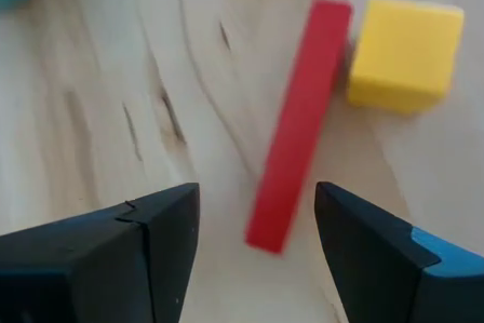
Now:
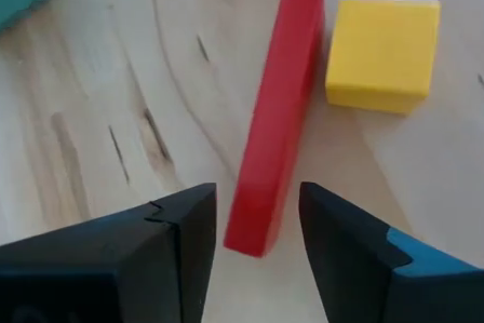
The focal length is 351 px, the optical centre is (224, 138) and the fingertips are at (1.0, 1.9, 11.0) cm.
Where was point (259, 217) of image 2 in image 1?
[281, 213]
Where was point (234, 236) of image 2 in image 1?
[254, 231]
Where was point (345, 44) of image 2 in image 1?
[372, 44]
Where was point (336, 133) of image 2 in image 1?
[350, 130]
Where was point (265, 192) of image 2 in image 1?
[288, 188]
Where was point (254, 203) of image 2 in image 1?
[277, 199]
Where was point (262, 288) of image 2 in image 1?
[275, 282]
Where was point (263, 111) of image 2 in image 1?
[290, 110]
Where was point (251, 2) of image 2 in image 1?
out of view
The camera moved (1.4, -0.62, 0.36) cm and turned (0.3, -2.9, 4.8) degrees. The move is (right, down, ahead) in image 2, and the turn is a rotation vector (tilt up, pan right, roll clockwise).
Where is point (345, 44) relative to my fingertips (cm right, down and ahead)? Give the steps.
Match in image 1: (372, 44)
Lens distortion: small
Corrected for the turn = (372, 44) rotated by (-0.3, 2.9, -4.8) degrees = (385, 31)
Parallax in x = 385 - 345 = 40 px
Pixels from centre = 385 - 224 = 161 px
Depth = (focal length × move right - pixels from centre × move ahead) / parallax = (351 × 1.4 - 161 × 0.36) / 40 = (491.4 - 57.96) / 40 = 433.44 / 40 = 10.8 cm
Right of the camera = (x - centre x) × depth / focal length = (345 - 224) × 10.8 / 351 = 3.7 cm
Down from the camera = (y - centre y) × depth / focal length = (44 - 138) × 10.8 / 351 = -2.9 cm
Offset = (right, down, depth) - fingertips = (3.7, -2.9, 10.8) - (1.0, 1.9, 11.0) = (2.7, -4.8, -0.2) cm
Between the fingers? no
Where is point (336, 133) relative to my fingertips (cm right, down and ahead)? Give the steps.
Match in image 1: (350, 130)
Lens distortion: small
Corrected for the turn = (350, 130) rotated by (-0.3, 2.9, -4.8) degrees = (369, 120)
Parallax in x = 369 - 336 = 33 px
Pixels from centre = 369 - 224 = 145 px
Depth = (focal length × move right - pixels from centre × move ahead) / parallax = (351 × 1.4 - 145 × 0.36) / 33 = (491.4 - 52.2) / 33 = 439.2 / 33 = 13.3 cm
Right of the camera = (x - centre x) × depth / focal length = (336 - 224) × 13.3 / 351 = 4.2 cm
Down from the camera = (y - centre y) × depth / focal length = (133 - 138) × 13.3 / 351 = -0.2 cm
Offset = (right, down, depth) - fingertips = (4.2, -0.2, 13.3) - (1.0, 1.9, 11.0) = (3.2, -2.1, 2.3) cm
Between the fingers? no
